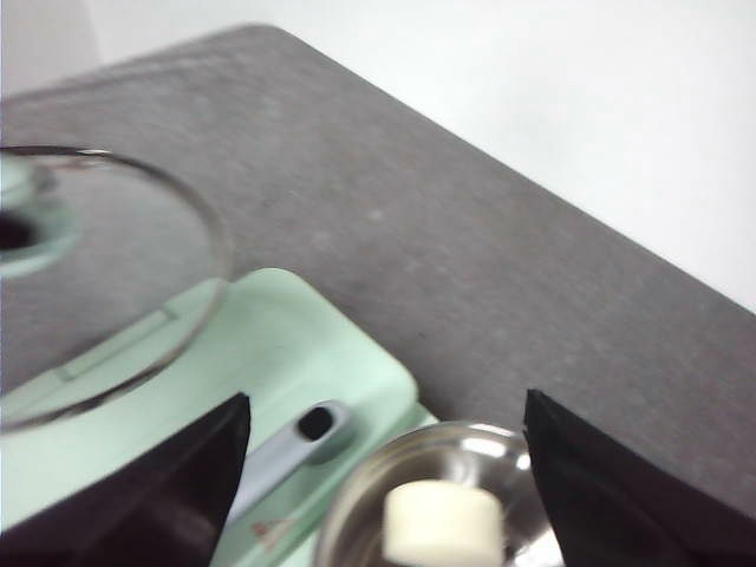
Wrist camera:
Q1. What is the depth value of the bun, in centimeters? Tell me briefly.
A1. About 26.5 cm from the camera.

Q2. Relative to the hand, does the bun fall on the left or right? Tell me briefly.
A2. Right, I think.

